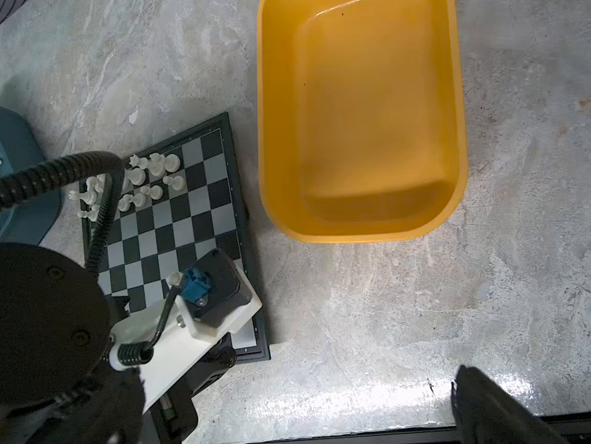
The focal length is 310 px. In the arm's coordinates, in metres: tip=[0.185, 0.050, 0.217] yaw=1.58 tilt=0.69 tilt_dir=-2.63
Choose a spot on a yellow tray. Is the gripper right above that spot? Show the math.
Yellow tray: pixel (361, 115)
Where the gripper would land: (380, 292)
Error right in the image ≈ -0.014 m
Error up in the image ≈ 0.160 m
Image right, in the arm's axes = (cos(yaw), sin(yaw)) = (cos(1.58), sin(1.58)) = (-0.009, 1.000)
Image up, in the arm's axes = (-sin(yaw), cos(yaw)) = (-1.000, -0.009)
Move = error right × image right + error up × image up = -0.014 × (-0.009, 1.000) + 0.160 × (-1.000, -0.009) = (-0.160, -0.015) m
New position = tip + move = (0.185, 0.050) + (-0.160, -0.015) = (0.025, 0.035) m
Distance to move = √((-0.160)² + (-0.015)²) = 0.161 m
Lined up (within 0.02 m)? 0.161 ≥ 0.02, so no
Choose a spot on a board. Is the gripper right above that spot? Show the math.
Board: pixel (162, 236)
Where the gripper would land: (380, 292)
Error right in the image ≈ -0.247 m
Error up in the image ≈ 0.051 m
Image right, in the arm's axes = (cos(yaw), sin(yaw)) = (cos(1.58), sin(1.58)) = (-0.009, 1.000)
Image up, in the arm's axes = (-sin(yaw), cos(yaw)) = (-1.000, -0.009)
Move = error right × image right + error up × image up = -0.247 × (-0.009, 1.000) + 0.051 × (-1.000, -0.009) = (-0.049, -0.247) m
New position = tip + move = (0.185, 0.050) + (-0.049, -0.247) = (0.136, -0.197) m
Distance to move = √((-0.049)² + (-0.247)²) = 0.252 m
Lined up (within 0.02 m)? 0.252 ≥ 0.02, so no
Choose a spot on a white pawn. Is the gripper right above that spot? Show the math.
White pawn: pixel (174, 181)
Where the gripper would land: (380, 292)
Error right in the image ≈ -0.226 m
Error up in the image ≈ 0.109 m
Image right, in the arm's axes = (cos(yaw), sin(yaw)) = (cos(1.58), sin(1.58)) = (-0.009, 1.000)
Image up, in the arm's axes = (-sin(yaw), cos(yaw)) = (-1.000, -0.009)
Move = error right × image right + error up × image up = -0.226 × (-0.009, 1.000) + 0.109 × (-1.000, -0.009) = (-0.107, -0.227) m
New position = tip + move = (0.185, 0.050) + (-0.107, -0.227) = (0.078, -0.177) m
Distance to move = √((-0.107)² + (-0.227)²) = 0.251 m
Lined up (within 0.02 m)? 0.251 ≥ 0.02, so no
